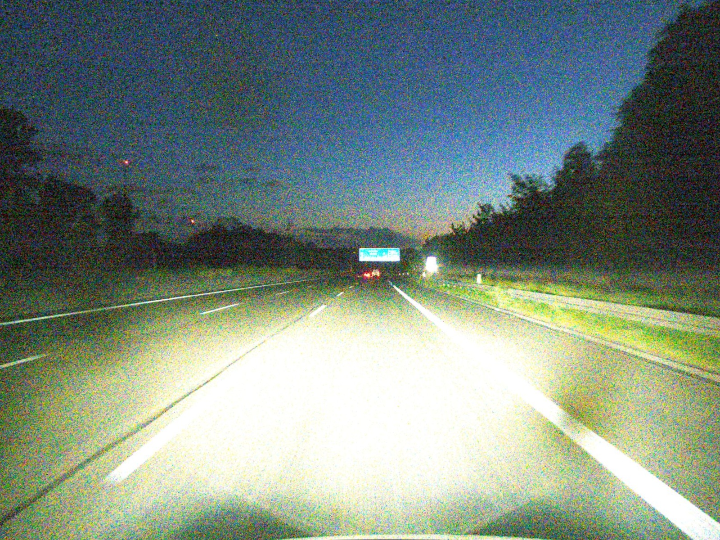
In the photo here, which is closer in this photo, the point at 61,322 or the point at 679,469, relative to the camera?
the point at 679,469

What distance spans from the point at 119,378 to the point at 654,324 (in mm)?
10333

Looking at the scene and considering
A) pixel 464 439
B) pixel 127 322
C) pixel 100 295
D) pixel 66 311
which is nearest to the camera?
pixel 464 439

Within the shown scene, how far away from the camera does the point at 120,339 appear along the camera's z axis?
1489 centimetres

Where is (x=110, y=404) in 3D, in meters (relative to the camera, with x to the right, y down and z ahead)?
(-2.69, 1.39, 7.96)

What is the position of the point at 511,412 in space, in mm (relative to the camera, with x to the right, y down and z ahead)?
(1632, 1462, 7788)

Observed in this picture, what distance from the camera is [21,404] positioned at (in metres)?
7.95

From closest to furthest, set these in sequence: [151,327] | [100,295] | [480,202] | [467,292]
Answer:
1. [151,327]
2. [100,295]
3. [467,292]
4. [480,202]

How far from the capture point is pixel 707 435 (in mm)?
6790

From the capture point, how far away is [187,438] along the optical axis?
254 inches

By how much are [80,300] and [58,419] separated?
19.6m

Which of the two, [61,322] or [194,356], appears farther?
[61,322]

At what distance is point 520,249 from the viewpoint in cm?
4017

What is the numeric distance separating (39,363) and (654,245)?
16956 millimetres

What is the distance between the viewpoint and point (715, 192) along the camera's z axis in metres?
17.3

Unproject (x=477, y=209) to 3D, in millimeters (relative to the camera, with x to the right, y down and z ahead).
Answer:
(9726, -4746, 59996)

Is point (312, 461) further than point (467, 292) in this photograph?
No

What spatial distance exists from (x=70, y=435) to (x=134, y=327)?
11609mm

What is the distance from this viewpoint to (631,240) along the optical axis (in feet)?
75.2

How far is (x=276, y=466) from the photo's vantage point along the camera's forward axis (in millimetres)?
5605

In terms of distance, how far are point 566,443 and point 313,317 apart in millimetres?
16268

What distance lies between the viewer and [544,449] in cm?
621

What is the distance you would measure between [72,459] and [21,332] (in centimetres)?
1161
